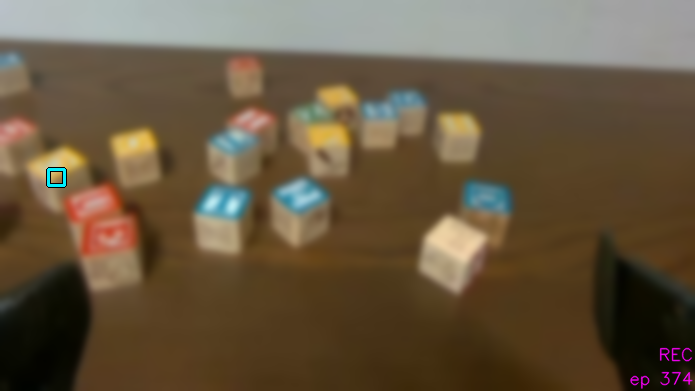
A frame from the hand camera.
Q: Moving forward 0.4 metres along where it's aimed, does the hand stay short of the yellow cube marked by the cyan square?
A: Nope
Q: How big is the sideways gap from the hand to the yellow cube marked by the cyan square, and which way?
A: Left by 0.194 metres
